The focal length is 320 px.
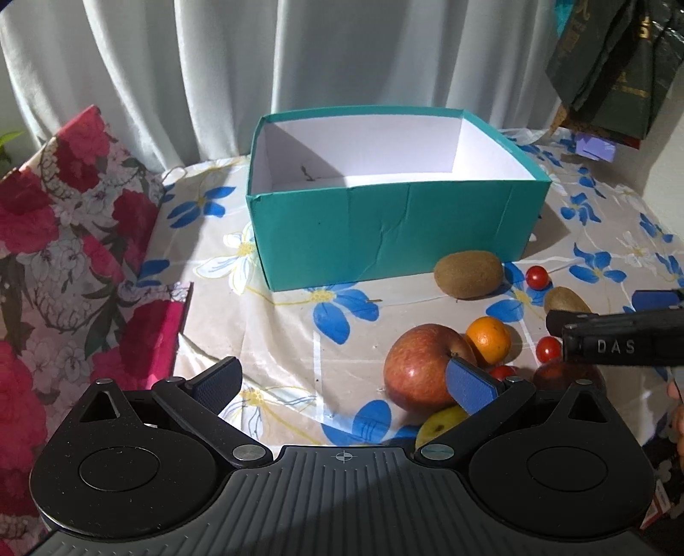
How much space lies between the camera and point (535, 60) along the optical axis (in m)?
0.457

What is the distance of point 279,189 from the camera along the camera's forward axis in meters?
0.431

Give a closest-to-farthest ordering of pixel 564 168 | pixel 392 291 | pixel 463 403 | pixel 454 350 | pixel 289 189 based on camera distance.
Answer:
pixel 463 403 < pixel 454 350 < pixel 392 291 < pixel 289 189 < pixel 564 168

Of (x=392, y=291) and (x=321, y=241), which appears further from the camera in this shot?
(x=392, y=291)

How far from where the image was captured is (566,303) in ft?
0.822

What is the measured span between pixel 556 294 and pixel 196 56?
55.0 centimetres

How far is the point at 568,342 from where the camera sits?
140mm

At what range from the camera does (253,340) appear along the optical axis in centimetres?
26.8

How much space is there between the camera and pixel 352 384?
243mm

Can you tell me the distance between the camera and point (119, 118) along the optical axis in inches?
15.49

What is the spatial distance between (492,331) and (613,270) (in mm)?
280

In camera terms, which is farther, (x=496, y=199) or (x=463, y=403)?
(x=496, y=199)

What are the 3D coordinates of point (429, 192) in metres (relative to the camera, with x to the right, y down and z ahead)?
(0.071, -0.073, 0.246)

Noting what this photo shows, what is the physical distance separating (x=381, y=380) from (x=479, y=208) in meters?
0.174

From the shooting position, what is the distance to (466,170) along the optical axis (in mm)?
423

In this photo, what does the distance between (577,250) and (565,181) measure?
0.226 meters

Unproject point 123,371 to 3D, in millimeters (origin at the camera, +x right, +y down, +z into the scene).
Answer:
(-205, 84, 240)

